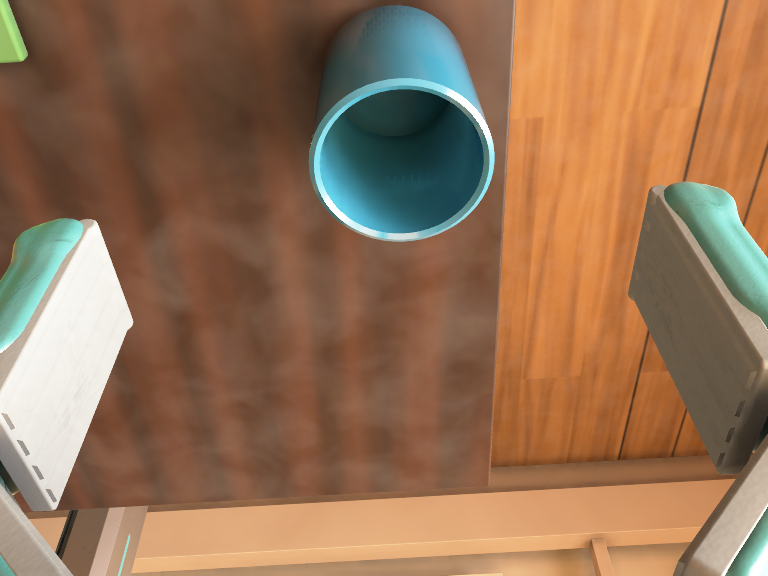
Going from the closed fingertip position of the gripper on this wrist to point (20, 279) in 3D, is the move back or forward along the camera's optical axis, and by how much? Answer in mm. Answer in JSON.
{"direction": "back", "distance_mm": 21}

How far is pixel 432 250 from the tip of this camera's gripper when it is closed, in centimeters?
27.4

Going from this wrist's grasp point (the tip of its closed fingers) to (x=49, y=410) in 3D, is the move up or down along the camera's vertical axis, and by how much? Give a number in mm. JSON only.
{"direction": "down", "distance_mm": 24}

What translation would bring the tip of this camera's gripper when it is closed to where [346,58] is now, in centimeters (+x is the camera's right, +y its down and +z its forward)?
(-1.3, -8.4, 15.1)

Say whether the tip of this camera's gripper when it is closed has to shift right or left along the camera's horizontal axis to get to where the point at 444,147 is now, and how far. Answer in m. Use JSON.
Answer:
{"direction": "right", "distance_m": 0.029}

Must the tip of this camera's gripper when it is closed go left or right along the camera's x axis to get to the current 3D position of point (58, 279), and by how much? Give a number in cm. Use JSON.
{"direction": "left", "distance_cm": 5.0}

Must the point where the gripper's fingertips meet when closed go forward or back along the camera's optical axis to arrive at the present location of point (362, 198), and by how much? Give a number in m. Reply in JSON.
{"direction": "forward", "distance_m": 0.172}

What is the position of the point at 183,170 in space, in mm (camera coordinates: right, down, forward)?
(-102, -60, 372)

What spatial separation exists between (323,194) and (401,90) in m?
0.09

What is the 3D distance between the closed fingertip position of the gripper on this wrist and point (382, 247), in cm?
27.0

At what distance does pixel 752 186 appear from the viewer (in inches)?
51.55

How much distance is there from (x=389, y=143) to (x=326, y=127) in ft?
0.29

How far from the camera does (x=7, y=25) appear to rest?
316 millimetres

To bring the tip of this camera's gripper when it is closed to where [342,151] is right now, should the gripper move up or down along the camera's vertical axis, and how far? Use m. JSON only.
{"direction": "up", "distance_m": 0.054}

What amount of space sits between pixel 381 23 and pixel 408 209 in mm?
77

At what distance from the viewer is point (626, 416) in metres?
1.70

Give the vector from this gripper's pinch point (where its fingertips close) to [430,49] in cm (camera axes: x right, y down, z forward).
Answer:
(2.0, -8.6, 14.6)

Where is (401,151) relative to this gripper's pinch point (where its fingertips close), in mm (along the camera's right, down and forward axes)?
(10, -58, 208)

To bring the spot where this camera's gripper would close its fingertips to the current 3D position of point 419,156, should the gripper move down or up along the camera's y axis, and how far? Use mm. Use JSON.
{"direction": "up", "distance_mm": 54}

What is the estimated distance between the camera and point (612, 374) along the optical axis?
1.61 meters
